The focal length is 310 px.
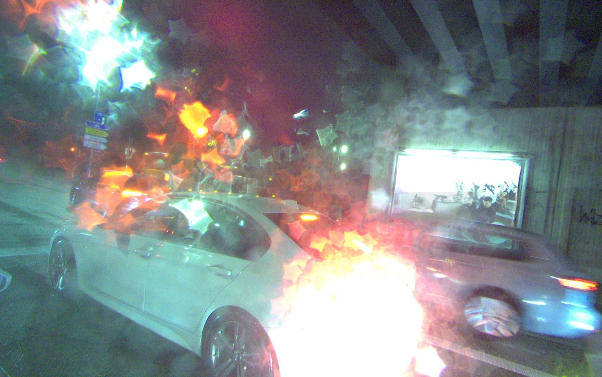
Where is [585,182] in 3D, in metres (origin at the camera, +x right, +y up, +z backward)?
(7.72, 0.38, -8.43)

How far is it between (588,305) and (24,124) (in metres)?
67.2

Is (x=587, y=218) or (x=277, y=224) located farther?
(x=587, y=218)

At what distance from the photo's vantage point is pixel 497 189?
934cm

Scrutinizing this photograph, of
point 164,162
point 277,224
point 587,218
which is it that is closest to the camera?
point 277,224

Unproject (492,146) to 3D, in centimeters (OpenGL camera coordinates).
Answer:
(586, 149, -954)

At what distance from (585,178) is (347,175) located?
417 inches

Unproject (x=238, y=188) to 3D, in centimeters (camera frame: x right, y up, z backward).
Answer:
(-656, 84, -3192)

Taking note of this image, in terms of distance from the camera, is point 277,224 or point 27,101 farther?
point 27,101

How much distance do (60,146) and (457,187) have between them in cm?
5646

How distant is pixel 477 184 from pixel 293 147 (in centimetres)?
2091

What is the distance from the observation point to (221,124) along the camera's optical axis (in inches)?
2404

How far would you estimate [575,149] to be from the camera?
8.58m

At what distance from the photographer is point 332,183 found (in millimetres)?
17070

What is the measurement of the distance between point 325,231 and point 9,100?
71.5 m

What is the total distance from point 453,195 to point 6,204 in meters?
14.2

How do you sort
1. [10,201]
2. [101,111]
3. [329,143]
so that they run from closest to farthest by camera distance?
[10,201] → [101,111] → [329,143]

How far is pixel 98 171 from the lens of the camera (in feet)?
145

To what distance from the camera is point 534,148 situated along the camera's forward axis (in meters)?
9.02

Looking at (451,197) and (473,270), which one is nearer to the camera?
(473,270)

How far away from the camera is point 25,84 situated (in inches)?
2117

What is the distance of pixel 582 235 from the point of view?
8410 mm

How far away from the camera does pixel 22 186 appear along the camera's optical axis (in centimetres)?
1567
